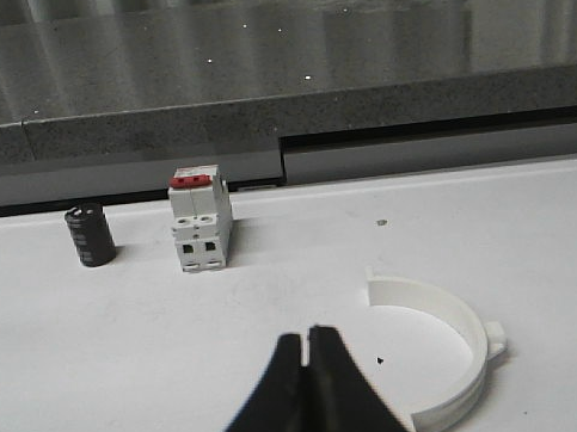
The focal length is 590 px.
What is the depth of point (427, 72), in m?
0.536
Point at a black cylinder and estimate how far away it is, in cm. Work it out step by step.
Pixel: (87, 226)
Edge pixels: (81, 206), (100, 263)
Span in the image = √((100 - 81)² + (263 - 206)²) = 60 px
Real span ≈ 5.1 cm
Depth = focal length · real span / span in the image = 590 · 5.1 / 60 = 50.1 cm
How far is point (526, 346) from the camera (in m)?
0.361
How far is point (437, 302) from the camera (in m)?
0.388
